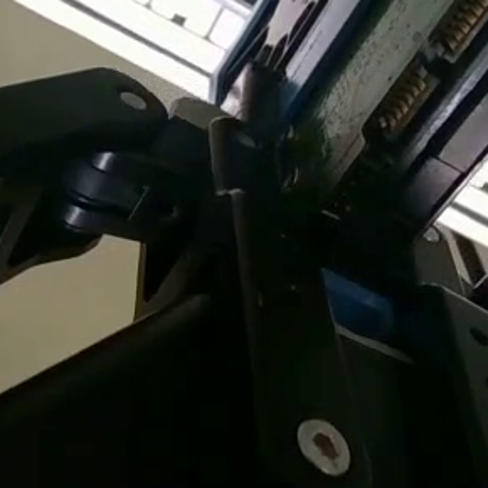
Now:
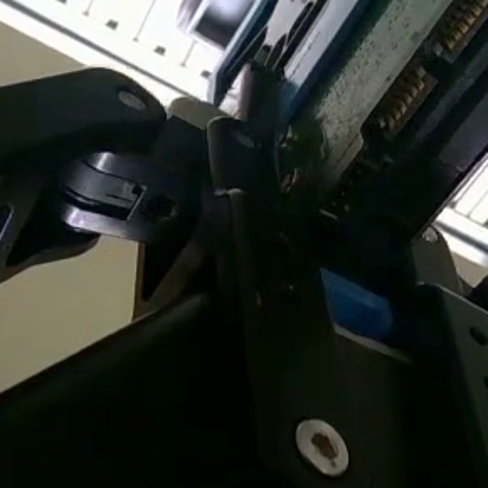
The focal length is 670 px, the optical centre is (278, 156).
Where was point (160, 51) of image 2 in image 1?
[179, 21]
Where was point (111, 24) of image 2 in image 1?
out of view
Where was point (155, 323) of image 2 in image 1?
on the gripper
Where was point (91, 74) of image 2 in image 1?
on the gripper
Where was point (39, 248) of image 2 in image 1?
on the gripper
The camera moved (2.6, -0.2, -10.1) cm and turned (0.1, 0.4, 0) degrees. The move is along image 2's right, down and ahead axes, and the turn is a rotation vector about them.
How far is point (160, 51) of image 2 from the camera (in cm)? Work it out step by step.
Match in image 1: (179, 21)
Lens distortion: small
Corrected for the turn = (179, 21) rotated by (-0.1, -0.4, 0) degrees = (174, 22)
Parallax in y = 22 − 51 = -29 px
Pixels from centre = 22 − 156 = -134 px
Depth = (focal length × move down − pixels from centre × move ahead) ÷ parallax = (670 × (-0.2) − (-134) × (-10.1)) ÷ (-29) = (-134 − 1353.4) ÷ (-29) = -1487.4 ÷ (-29) = 51.3 cm
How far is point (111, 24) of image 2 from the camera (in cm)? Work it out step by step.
Match in image 1: out of view, so can't triangulate
Estimated depth ≈ 50.3 cm
